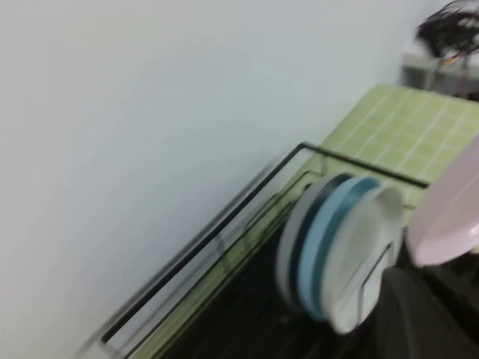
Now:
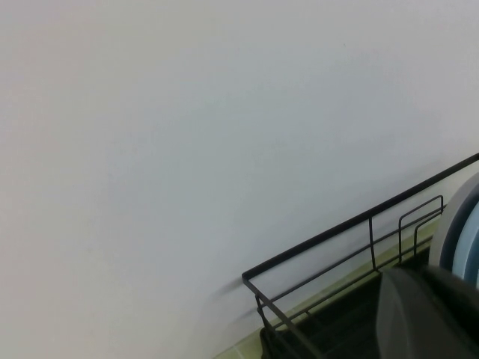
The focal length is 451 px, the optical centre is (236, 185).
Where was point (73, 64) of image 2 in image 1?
out of view
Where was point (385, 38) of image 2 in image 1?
[204, 73]
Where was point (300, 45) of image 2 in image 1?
[115, 108]
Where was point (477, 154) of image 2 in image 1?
[301, 146]
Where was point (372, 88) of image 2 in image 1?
[199, 123]
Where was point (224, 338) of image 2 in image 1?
out of view
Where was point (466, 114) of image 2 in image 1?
[288, 115]
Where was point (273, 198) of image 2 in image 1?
[118, 259]
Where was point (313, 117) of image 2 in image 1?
[145, 170]
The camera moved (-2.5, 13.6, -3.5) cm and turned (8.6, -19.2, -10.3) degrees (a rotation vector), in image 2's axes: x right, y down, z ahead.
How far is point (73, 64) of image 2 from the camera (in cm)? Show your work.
Match in image 1: out of view, so can't triangulate
Estimated depth ≈ 37.7 cm
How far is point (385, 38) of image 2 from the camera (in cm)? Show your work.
Match in image 1: (204, 73)
Lens distortion: small
With the camera's turn undone = (204, 73) rotated by (-8.6, 19.2, 10.3) degrees = (371, 150)
Shift in y = 150 − 38 = 112 px
Pixels from centre = 150 − 185 = -35 px
Depth = (focal length × move down − pixels from centre × move ahead) ÷ shift = (451 × 13.6 − (-35) × (-3.5)) ÷ 112 = (6133.6 − 122.5) ÷ 112 = 6011.1 ÷ 112 = 53.7 cm
